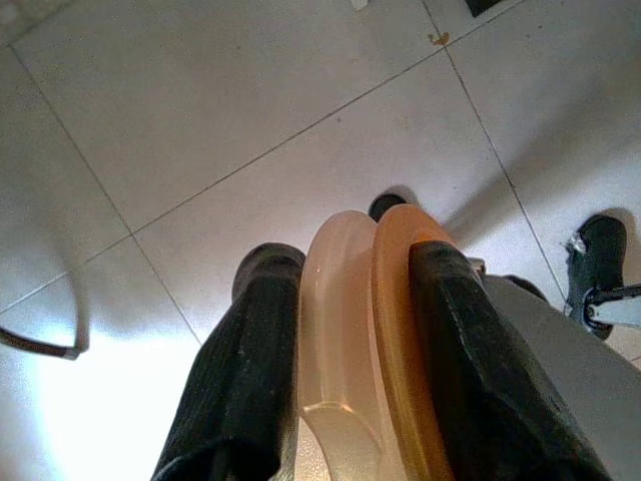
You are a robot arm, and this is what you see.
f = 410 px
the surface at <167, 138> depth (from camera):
64.6 cm
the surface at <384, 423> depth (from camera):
6.9 cm
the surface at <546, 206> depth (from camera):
59.2 cm
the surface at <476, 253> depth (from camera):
62.6 cm
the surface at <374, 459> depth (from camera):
6.9 cm
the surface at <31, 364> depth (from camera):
77.4 cm
